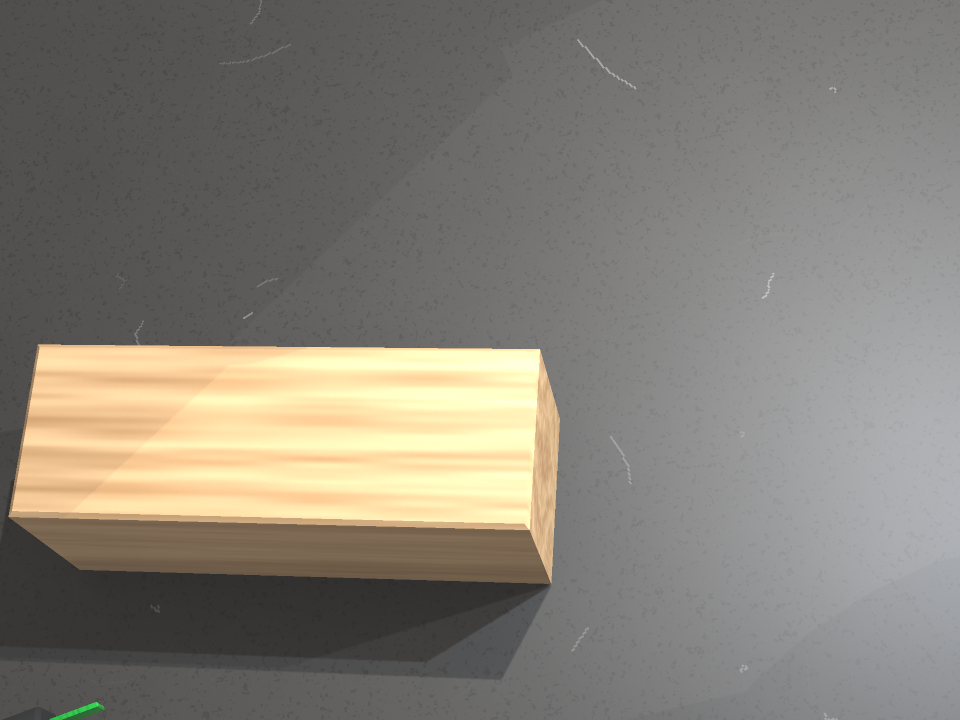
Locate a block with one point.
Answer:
(292, 461)

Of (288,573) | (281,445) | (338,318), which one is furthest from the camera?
(338,318)

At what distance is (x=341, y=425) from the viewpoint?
0.51 metres

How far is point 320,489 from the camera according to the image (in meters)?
0.51

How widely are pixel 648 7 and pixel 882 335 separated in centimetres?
14.9

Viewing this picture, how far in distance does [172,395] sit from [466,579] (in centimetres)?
10.9

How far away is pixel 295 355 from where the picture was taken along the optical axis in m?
0.52

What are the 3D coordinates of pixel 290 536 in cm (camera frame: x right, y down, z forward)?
(-5.6, 5.2, 51.7)

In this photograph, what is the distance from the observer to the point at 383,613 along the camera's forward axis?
554 mm

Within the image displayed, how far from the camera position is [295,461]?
509 mm

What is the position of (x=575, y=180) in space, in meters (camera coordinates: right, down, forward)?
(0.033, -0.062, 0.602)

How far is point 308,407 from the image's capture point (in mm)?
515

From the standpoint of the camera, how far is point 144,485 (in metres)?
0.51

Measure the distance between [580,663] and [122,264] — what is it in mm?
215

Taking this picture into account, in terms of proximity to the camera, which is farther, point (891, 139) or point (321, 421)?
point (891, 139)

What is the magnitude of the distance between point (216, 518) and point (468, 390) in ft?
0.27

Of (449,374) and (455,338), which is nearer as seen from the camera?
(449,374)

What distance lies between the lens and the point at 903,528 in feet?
1.78
